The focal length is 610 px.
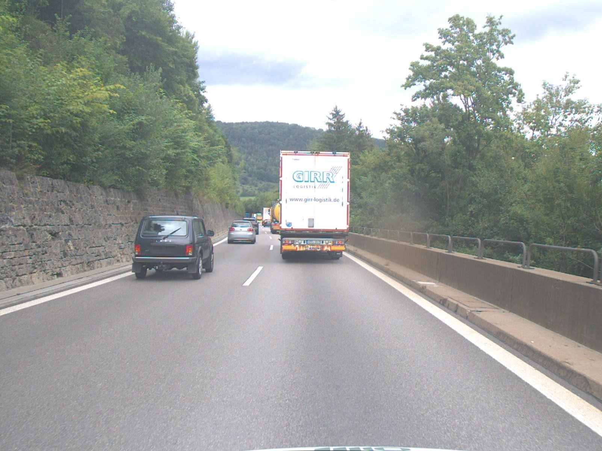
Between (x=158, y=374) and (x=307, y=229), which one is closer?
(x=158, y=374)

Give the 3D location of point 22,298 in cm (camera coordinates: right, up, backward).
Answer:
(-541, -134, -1209)

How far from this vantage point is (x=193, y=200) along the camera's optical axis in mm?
41064

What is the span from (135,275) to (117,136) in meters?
7.71

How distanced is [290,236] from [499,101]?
14212 mm

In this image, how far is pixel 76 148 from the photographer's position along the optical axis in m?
17.2

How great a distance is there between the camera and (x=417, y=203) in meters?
41.2

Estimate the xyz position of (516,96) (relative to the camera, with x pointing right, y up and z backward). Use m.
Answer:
(10.78, 6.16, -29.97)

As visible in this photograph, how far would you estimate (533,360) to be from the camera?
6.90 m

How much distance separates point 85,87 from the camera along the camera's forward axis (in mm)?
18468

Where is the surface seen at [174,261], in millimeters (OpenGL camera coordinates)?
(-2967, -806, -14424)

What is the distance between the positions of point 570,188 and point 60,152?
1576 cm

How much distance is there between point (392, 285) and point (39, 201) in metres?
8.77

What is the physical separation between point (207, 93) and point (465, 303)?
69299mm

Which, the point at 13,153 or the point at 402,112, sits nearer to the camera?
the point at 13,153

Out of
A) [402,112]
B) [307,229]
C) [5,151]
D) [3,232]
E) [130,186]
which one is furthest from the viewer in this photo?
[402,112]

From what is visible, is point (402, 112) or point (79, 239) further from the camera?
point (402, 112)

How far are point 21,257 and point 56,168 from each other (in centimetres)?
409

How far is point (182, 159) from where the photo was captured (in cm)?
3125

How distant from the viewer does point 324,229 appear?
21.4 metres

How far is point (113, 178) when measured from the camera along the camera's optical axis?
2097 cm

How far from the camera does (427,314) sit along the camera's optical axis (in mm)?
10396

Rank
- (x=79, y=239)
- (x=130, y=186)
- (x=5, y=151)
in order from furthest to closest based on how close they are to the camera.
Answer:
1. (x=130, y=186)
2. (x=79, y=239)
3. (x=5, y=151)
